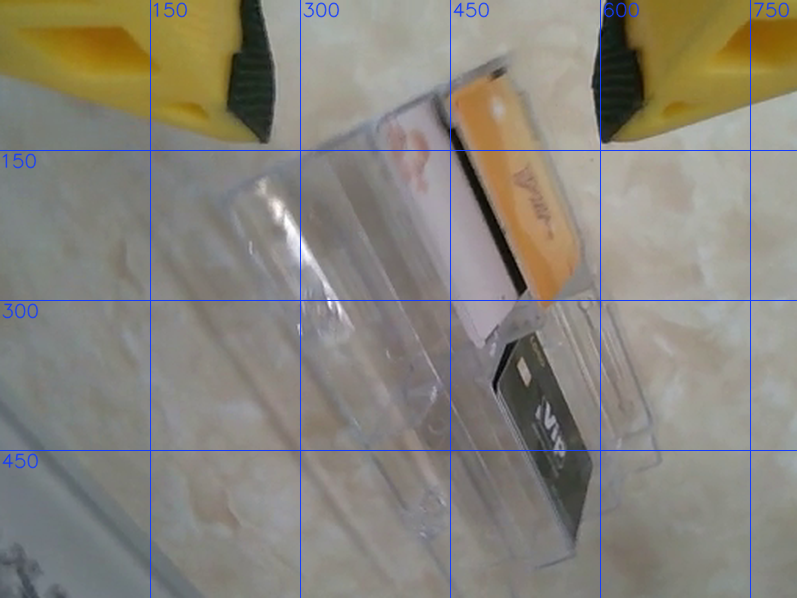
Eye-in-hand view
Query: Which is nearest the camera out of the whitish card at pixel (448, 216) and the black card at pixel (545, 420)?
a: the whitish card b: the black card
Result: a
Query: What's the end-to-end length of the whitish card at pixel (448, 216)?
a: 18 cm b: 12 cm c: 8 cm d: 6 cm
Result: c
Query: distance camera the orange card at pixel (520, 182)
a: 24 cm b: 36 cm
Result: a
